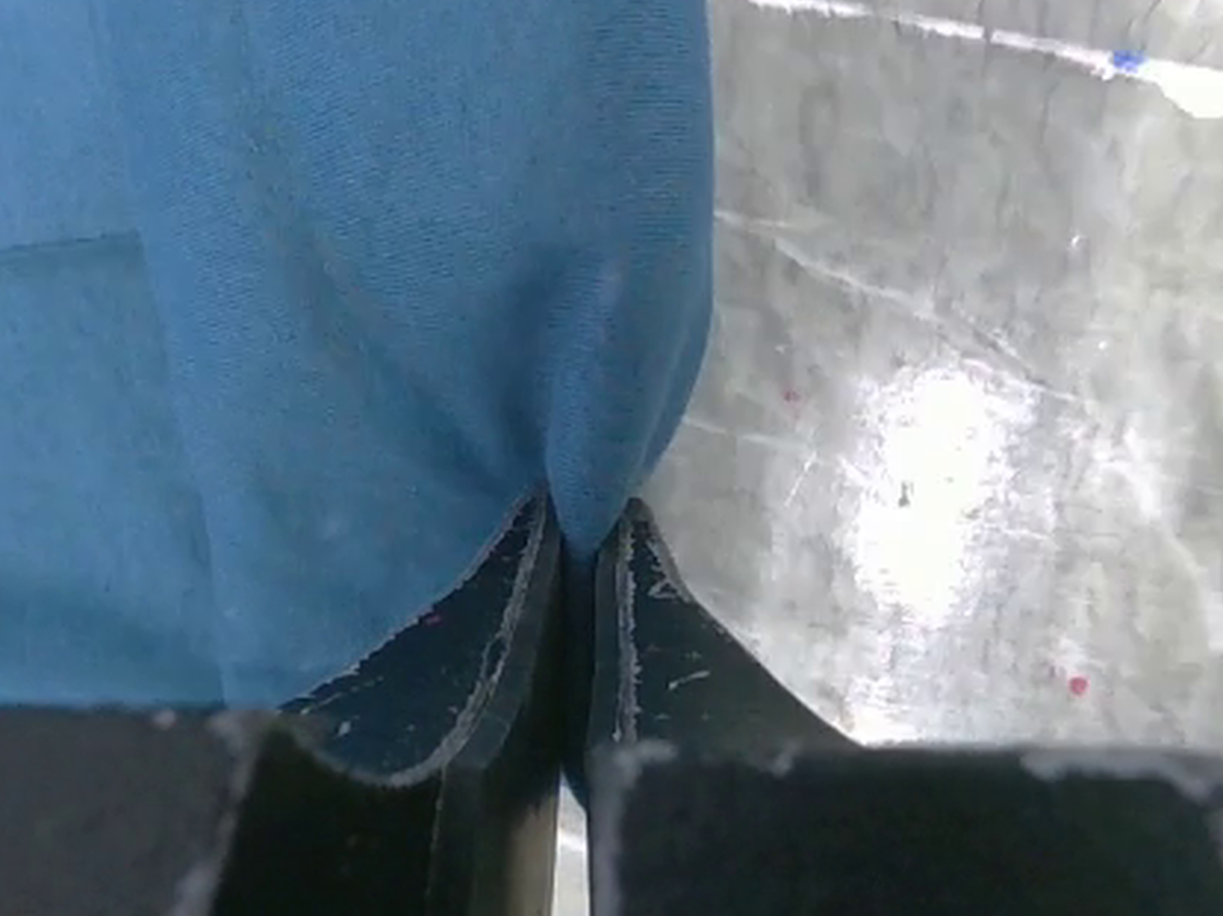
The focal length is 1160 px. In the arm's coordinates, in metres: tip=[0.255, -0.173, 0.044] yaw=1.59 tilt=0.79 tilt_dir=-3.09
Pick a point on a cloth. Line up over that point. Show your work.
Cloth: pixel (207, 142)
Where the gripper would land: (609, 480)
Gap right in the image ≈ -0.059 m
Gap up in the image ≈ 0.051 m
Image right, in the arm's axes = (cos(yaw), sin(yaw)) = (cos(1.59), sin(1.59)) = (-0.019, 1.000)
Image up, in the arm's axes = (-sin(yaw), cos(yaw)) = (-1.000, -0.019)
Move = gap right × image right + gap up × image up = -0.059 × (-0.019, 1.000) + 0.051 × (-1.000, -0.019) = (-0.050, -0.060) m
New position = tip + move = (0.255, -0.173) + (-0.050, -0.060) = (0.205, -0.233) m
Distance to move = √((-0.050)² + (-0.060)²) = 0.078 m
Lined up before the move (within 0.02 m)? 0.078 ≥ 0.02, so no
